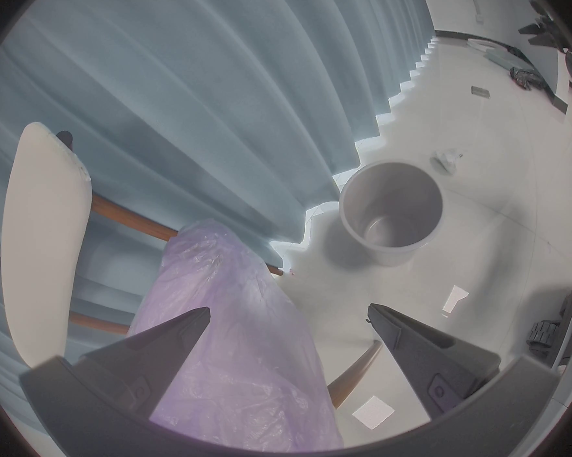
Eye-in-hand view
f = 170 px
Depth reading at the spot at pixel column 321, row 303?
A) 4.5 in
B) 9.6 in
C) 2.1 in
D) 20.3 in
D
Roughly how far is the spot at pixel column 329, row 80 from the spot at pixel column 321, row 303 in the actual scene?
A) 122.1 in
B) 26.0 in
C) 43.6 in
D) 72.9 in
B
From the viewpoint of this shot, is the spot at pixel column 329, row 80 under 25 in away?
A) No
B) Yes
B
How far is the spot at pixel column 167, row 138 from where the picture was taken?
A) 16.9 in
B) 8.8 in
B
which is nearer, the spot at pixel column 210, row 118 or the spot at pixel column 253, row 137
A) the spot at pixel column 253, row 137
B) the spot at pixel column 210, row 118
B
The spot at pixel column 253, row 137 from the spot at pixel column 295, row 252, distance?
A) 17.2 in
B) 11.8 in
A
